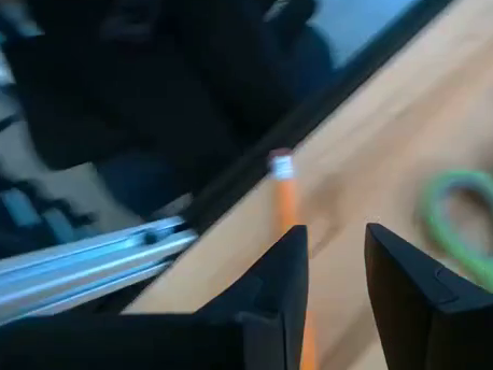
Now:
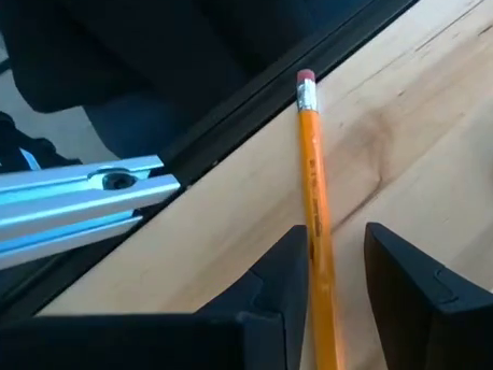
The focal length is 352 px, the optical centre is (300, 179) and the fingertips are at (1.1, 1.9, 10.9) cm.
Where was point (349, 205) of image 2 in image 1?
[314, 243]
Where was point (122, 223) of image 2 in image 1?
[150, 268]
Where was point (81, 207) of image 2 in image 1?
[117, 262]
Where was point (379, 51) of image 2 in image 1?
[329, 131]
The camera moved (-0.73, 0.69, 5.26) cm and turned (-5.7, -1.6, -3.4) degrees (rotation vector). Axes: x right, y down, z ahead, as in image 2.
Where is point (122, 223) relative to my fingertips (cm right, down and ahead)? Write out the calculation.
In image 1: (150, 268)
Lens distortion: small
Corrected for the turn = (150, 268) rotated by (5.7, 1.6, 3.4) degrees = (160, 222)
Parallax in x = 160 − 122 = 38 px
Pixels from centre = 160 − 300 = -140 px
Depth = (focal length × move right − pixels from centre × move ahead) ÷ parallax = (352 × (-0.73) − (-140) × 5.26) ÷ 38 = (-256.96 − (-736.4)) ÷ 38 = 479.44 ÷ 38 = 12.6 cm
Right of the camera = (x − centre x) × depth ÷ focal length = (122 − 300) × 12.6 ÷ 352 = -6.4 cm
Down from the camera = (y − centre y) × depth ÷ focal length = (223 − 179) × 12.6 ÷ 352 = 1.6 cm
From the fingertips = (right, down, depth) − fingertips = (-6.4, 1.6, 12.6) − (1.1, 1.9, 10.9) = (-7.5, -0.3, 1.7) cm
Would the fingertips close on that exact spot? no
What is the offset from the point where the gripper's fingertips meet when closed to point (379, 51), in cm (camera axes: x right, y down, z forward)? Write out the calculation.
In image 1: (329, 131)
Lens distortion: small
Corrected for the turn = (329, 131) rotated by (5.7, 1.6, 3.4) degrees = (343, 97)
Parallax in y = 97 − 51 = 46 px
Pixels from centre = 97 − 179 = -82 px
Depth = (focal length × move down − pixels from centre × move ahead) ÷ parallax = (352 × 0.69 − (-82) × 5.26) ÷ 46 = (242.88 − (-431.32)) ÷ 46 = 674.2 ÷ 46 = 14.7 cm
Right of the camera = (x − centre x) × depth ÷ focal length = (379 − 300) × 14.7 ÷ 352 = 3.3 cm
Down from the camera = (y − centre y) × depth ÷ focal length = (51 − 179) × 14.7 ÷ 352 = -5.3 cm
From the fingertips = (right, down, depth) − fingertips = (3.3, -5.3, 14.7) − (1.1, 1.9, 10.9) = (2.2, -7.2, 3.8) cm
Would the fingertips close on that exact spot? no
